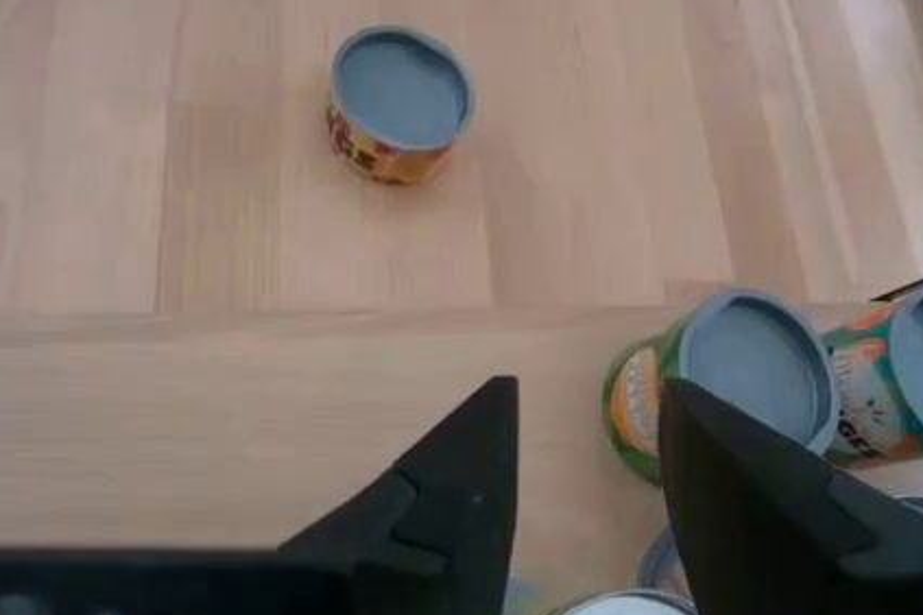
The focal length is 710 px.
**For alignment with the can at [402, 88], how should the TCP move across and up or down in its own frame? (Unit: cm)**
left by 7 cm and up by 3 cm

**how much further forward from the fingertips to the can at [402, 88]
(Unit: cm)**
24 cm

